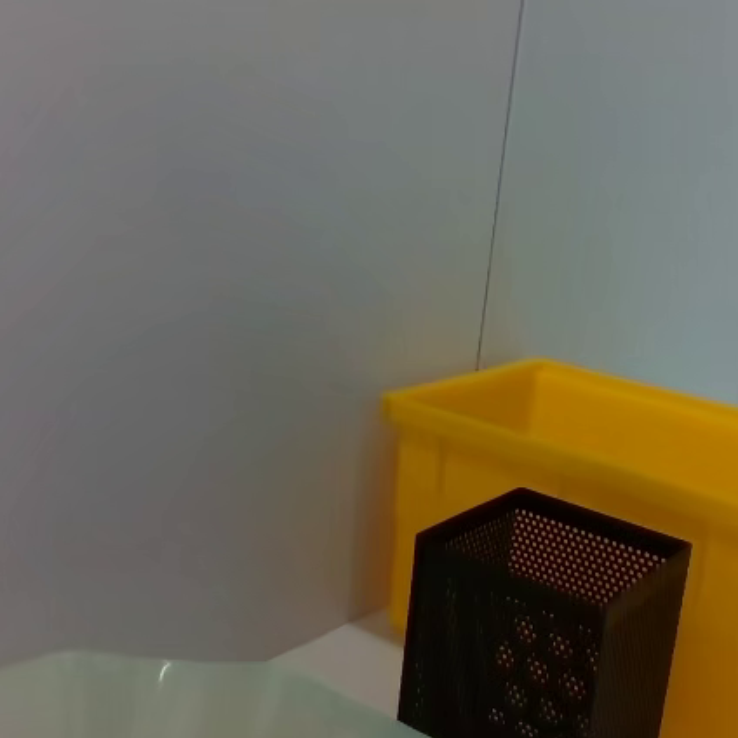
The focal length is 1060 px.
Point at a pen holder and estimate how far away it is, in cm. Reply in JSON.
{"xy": [545, 664], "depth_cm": 33.4}
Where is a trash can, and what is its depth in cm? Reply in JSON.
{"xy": [658, 489], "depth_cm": 40.9}
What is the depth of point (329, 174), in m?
0.434
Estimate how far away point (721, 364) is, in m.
0.828
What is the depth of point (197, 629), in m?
0.440
